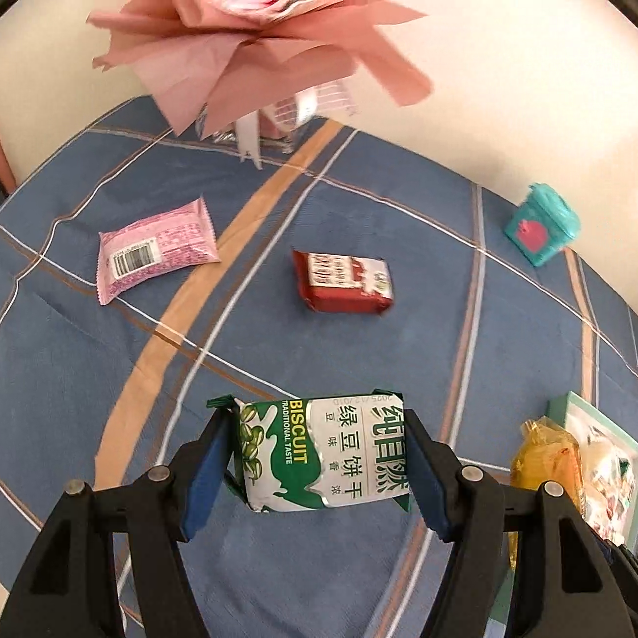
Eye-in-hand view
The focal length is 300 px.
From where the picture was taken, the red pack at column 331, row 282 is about 21.3 centimeters away.
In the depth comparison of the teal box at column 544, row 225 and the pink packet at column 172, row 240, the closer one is the pink packet.
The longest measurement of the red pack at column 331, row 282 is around 7.0 centimeters.
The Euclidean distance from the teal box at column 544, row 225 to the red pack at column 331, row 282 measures 28.6 centimeters.
